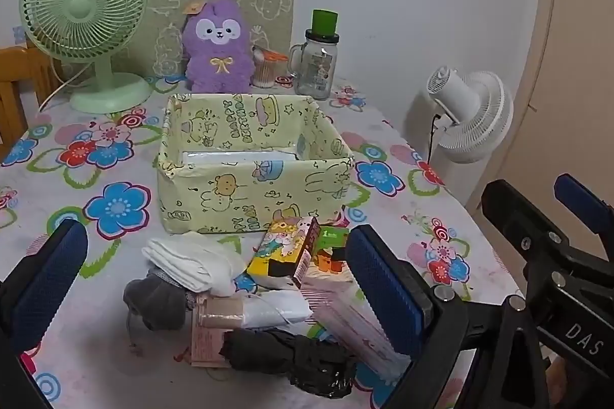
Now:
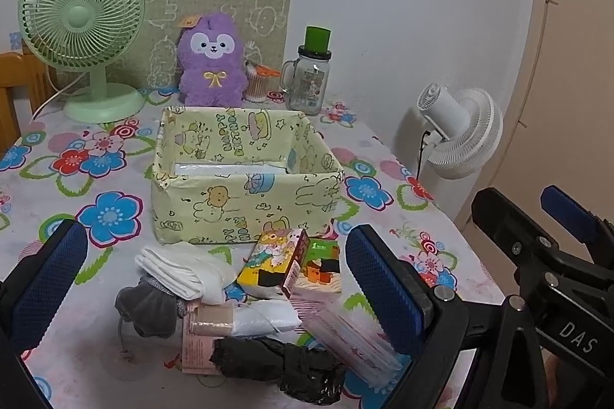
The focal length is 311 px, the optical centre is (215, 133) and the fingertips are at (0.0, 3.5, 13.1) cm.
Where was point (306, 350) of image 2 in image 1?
[317, 342]
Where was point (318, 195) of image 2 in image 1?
[328, 181]
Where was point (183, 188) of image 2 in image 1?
[189, 177]
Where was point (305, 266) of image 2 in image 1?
[316, 255]
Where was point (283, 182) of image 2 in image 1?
[292, 168]
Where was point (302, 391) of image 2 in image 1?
[312, 384]
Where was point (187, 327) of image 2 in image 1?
[196, 319]
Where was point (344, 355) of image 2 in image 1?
[355, 346]
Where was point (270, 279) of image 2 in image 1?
[281, 269]
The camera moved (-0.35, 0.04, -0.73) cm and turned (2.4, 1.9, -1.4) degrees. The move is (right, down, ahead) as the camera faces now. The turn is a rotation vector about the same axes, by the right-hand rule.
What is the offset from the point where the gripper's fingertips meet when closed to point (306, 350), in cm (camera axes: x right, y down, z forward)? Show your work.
Same point in image 1: (317, 342)
Lens distortion: too large to triangulate
Depth by eye ≈ 20.1 cm
Right of the camera ≈ 7.5 cm
Down from the camera ≈ 17.8 cm
From the fingertips = (right, down, depth) − fingertips = (7.5, 17.8, 20.1) − (0.0, 3.5, 13.1) = (7.5, 14.3, 7.0) cm
Between the fingers? no
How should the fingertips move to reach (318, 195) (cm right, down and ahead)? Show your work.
Same point in image 1: (328, 181)
Lens distortion: small
With the camera's turn undone = (328, 181) rotated by (-2.4, -1.9, 1.4) degrees = (316, 196)
Disparity in x = 316 − 318 = -2 px, too small to triangulate
Depth by eye ≈ 30.7 cm
Right of the camera ≈ 10.7 cm
Down from the camera ≈ 6.4 cm
From the fingertips = (right, down, depth) − fingertips = (10.7, 6.4, 30.7) − (0.0, 3.5, 13.1) = (10.7, 2.9, 17.6) cm
Between the fingers? no
